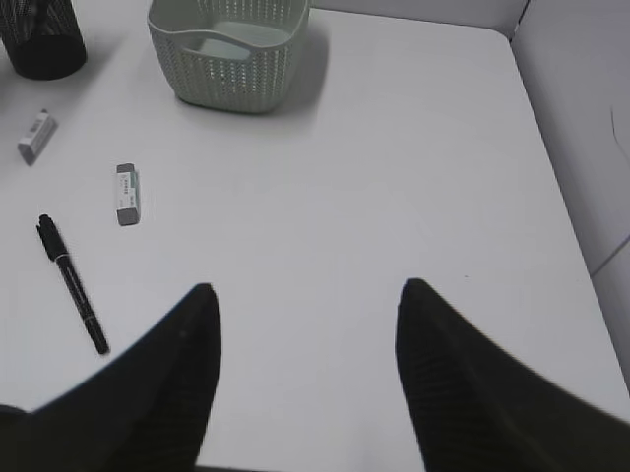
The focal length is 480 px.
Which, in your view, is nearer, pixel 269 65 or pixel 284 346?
pixel 284 346

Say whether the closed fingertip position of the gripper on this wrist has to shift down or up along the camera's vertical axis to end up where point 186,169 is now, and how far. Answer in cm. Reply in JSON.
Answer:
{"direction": "up", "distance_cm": 7.1}

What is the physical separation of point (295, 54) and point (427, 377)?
1.396 feet

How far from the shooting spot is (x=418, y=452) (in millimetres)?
314

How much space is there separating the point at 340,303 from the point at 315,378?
62 mm

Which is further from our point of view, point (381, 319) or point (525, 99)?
point (525, 99)

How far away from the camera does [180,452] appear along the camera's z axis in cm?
8.8

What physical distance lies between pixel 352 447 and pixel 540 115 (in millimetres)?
443

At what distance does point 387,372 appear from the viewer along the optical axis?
346 mm

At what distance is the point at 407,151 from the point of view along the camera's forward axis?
0.495 m

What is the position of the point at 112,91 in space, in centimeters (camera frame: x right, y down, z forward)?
(-21.7, -13.4, 51.7)

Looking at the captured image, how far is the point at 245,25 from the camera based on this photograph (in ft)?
2.044

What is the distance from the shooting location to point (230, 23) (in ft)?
2.040

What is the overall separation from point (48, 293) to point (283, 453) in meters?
0.209

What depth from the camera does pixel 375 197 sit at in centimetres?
45.2

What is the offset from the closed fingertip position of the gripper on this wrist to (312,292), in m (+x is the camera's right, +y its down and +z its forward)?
(-0.002, 0.034, 0.260)

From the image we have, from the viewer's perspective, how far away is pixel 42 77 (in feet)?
1.694

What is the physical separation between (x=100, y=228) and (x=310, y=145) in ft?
0.691

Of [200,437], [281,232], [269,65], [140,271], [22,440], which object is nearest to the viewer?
[22,440]

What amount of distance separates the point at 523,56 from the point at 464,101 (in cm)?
14.8

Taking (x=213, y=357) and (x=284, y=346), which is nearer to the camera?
(x=213, y=357)

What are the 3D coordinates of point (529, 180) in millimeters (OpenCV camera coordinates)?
(211, -37, 484)

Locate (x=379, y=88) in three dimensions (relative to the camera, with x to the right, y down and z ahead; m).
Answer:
(0.072, -0.150, 0.559)

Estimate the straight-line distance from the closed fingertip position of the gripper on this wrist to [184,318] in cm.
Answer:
3.5

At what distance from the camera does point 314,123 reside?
0.512 m

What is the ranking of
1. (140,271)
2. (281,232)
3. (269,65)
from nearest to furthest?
1. (140,271)
2. (281,232)
3. (269,65)

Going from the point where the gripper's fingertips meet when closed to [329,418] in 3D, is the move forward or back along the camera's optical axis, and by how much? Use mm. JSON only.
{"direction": "forward", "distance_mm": 201}
